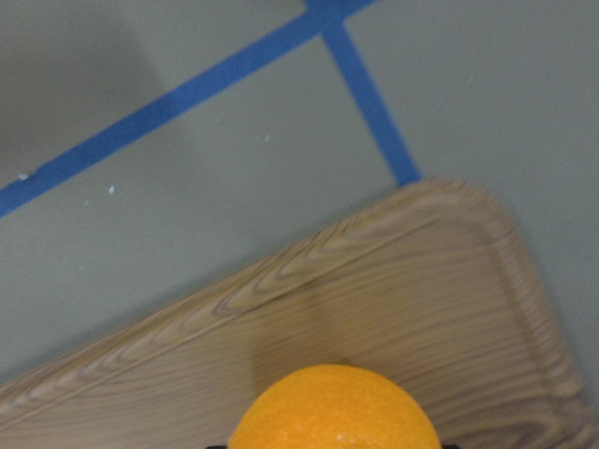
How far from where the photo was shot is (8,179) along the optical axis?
0.178m

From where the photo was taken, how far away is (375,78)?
17.6 cm

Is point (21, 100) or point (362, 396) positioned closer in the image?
point (362, 396)

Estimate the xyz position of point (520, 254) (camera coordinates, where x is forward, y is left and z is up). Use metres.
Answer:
(0.169, -0.086, -0.011)

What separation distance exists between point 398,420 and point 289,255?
7.0 centimetres

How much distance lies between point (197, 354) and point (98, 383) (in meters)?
0.041

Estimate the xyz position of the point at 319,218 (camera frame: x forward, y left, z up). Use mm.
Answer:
(179, -8, 3)

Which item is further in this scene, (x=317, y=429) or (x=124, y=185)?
(x=124, y=185)

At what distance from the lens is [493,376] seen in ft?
0.553

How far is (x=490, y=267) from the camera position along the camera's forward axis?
0.167 metres

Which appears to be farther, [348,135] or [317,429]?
[348,135]

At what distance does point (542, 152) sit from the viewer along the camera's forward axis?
179mm

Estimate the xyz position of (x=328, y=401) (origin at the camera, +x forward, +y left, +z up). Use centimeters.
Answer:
(13.5, -0.9, -5.4)

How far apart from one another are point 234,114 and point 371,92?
0.184 ft

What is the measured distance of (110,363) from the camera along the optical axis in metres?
0.170

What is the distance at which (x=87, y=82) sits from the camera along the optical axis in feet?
0.576

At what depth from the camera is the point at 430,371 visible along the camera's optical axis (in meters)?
0.169

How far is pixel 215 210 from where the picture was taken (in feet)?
0.588

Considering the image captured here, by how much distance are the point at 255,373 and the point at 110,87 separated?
128mm

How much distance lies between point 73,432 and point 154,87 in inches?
5.57

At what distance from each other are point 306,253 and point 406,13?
105mm
